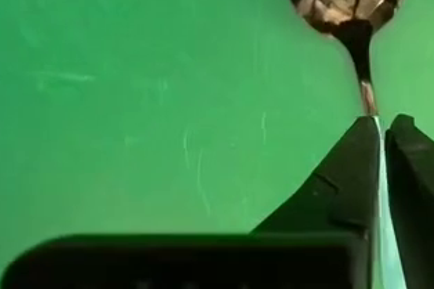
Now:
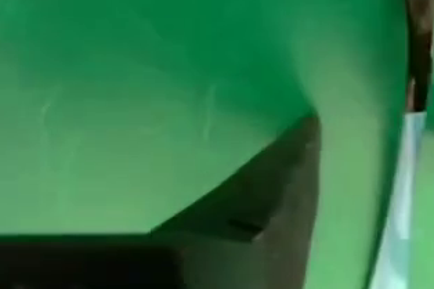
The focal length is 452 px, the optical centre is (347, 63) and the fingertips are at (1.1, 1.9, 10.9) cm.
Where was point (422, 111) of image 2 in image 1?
[376, 115]
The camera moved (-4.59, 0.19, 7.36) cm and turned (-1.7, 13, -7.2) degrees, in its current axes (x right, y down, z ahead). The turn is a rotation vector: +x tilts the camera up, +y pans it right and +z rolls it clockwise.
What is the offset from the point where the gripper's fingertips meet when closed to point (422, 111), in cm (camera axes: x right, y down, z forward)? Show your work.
Match in image 1: (376, 115)
Lens distortion: small
Corrected for the turn = (376, 115) rotated by (1.7, -13, 7.2) degrees = (267, 99)
Disparity in x = 267 - 422 = -155 px
Pixels from centre = 267 - 347 = -80 px
Depth = (focal length · move right - pixels from centre · move ahead) / disparity = (452 · (-4.59) - (-80) · 7.36) / (-155) = (-2074.68 - (-588.8)) / (-155) = -1485.88 / (-155) = 9.6 cm
Right of the camera = (x - centre x) · depth / focal length = (422 - 347) · 9.6 / 452 = 1.6 cm
Down from the camera = (y - centre y) · depth / focal length = (111 - 63) · 9.6 / 452 = 1.0 cm
From the fingertips = (right, down, depth) - fingertips = (1.6, 1.0, 9.6) - (1.1, 1.9, 10.9) = (0.5, -0.9, -1.3) cm
Is that point where the fingertips would close? maybe
